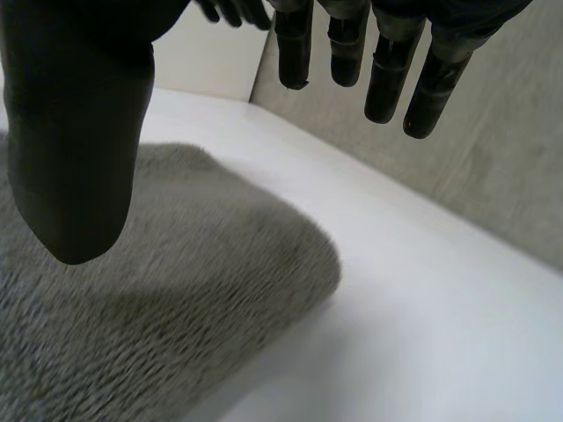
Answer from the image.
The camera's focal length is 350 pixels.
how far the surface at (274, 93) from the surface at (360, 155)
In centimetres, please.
31.3 cm.
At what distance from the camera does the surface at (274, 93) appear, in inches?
36.0 in.
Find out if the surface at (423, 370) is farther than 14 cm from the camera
Yes.
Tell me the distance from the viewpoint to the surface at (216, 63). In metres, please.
0.834 m.
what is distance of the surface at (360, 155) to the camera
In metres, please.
0.748 m.
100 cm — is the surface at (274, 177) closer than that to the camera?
Yes.
